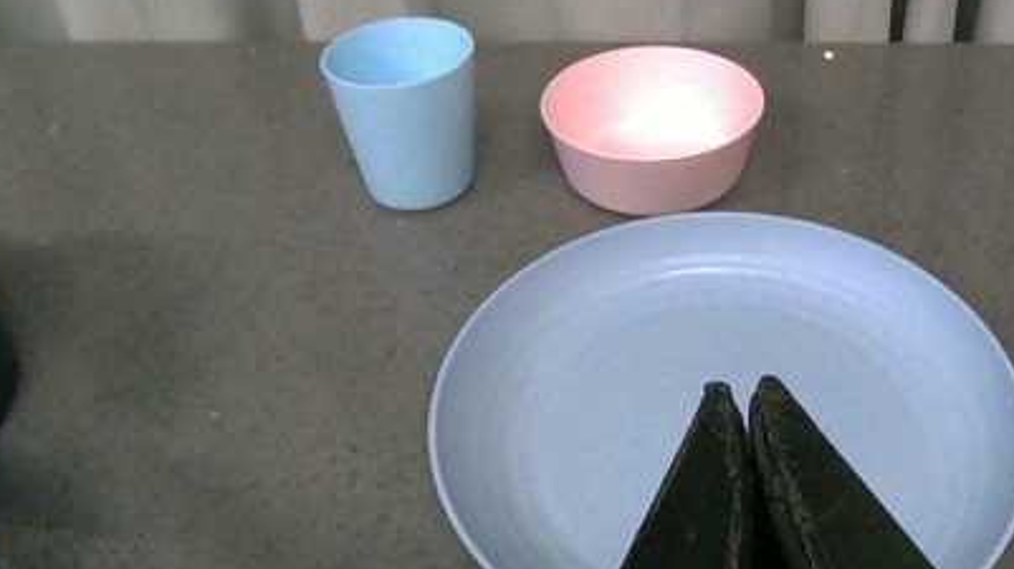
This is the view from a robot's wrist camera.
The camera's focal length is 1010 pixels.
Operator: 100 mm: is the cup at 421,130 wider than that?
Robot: No.
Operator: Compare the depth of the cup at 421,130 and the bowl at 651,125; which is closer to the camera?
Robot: The nearer to the camera, of the cup at 421,130 and the bowl at 651,125, is the cup.
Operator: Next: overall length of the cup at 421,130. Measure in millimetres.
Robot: Physically, the cup at 421,130 is about 102 mm in length.
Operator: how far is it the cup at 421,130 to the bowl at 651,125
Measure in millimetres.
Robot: The cup at 421,130 and the bowl at 651,125 are 142 mm apart.
